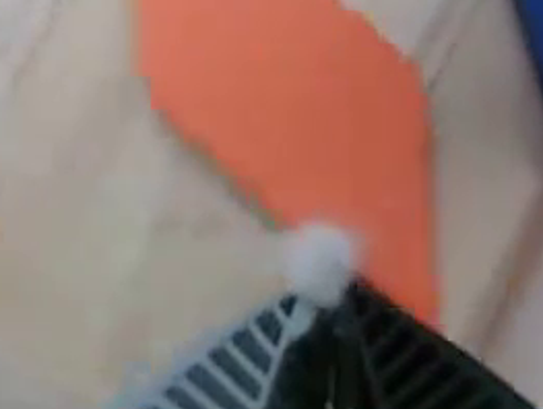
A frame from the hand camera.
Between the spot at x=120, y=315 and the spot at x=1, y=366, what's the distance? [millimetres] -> 18
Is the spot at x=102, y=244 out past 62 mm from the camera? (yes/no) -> yes
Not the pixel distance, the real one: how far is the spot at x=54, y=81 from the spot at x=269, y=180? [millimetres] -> 32
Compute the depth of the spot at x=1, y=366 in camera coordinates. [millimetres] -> 134
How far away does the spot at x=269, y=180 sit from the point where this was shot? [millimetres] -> 126
